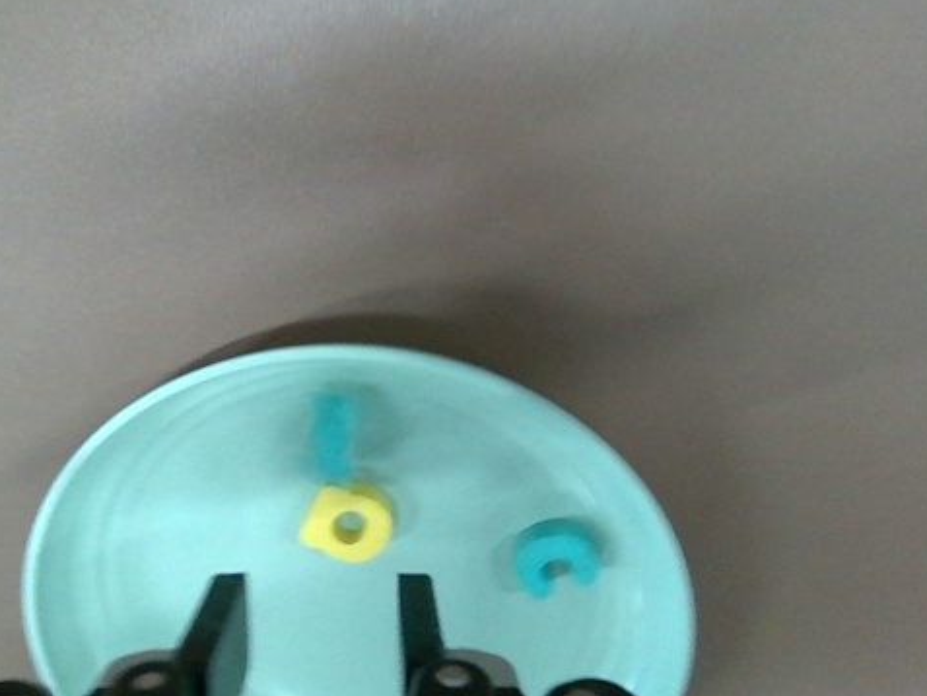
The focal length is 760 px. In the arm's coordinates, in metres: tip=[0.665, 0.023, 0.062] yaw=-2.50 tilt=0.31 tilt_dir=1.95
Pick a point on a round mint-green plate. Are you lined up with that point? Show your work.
Round mint-green plate: at (53, 537)
Where the gripper would land: (349, 462)
Offset right in the picture: about -0.086 m
Offset up in the picture: about -0.018 m
Picture right, in the arm's axes = (cos(yaw), sin(yaw)) = (cos(-2.50), sin(-2.50)) = (-0.801, -0.598)
Picture up, in the arm's axes = (-sin(yaw), cos(yaw)) = (0.598, -0.801)
Move = offset right * picture right + offset up * picture up = -0.086 * (-0.801, -0.598) + (-0.018) * (0.598, -0.801) = (0.058, 0.066) m
New position = tip + move = (0.665, 0.023) + (0.058, 0.066) = (0.723, 0.089) m
Distance to move = sqrt(0.058^2 + 0.066^2) = 0.088 m
Lined up (within 0.02 m)? 0.088 >= 0.02, so no
